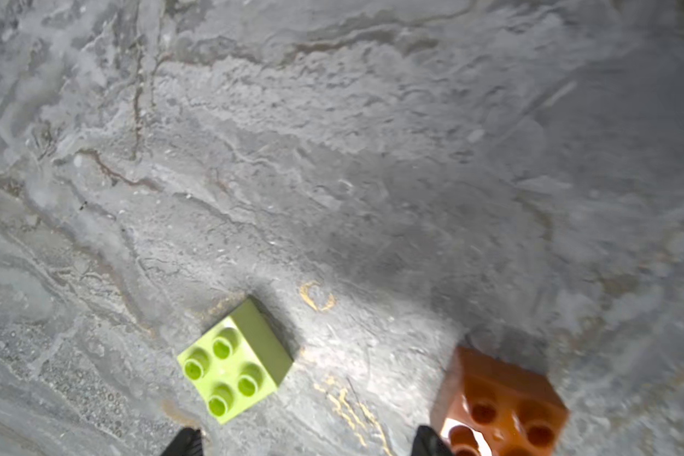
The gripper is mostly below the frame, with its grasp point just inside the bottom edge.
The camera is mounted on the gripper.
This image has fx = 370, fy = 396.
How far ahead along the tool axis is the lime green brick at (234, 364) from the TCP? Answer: 40 millimeters
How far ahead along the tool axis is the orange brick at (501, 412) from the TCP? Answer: 15 millimeters
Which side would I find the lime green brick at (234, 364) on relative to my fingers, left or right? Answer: Left
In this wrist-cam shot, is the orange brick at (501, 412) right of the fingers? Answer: Yep
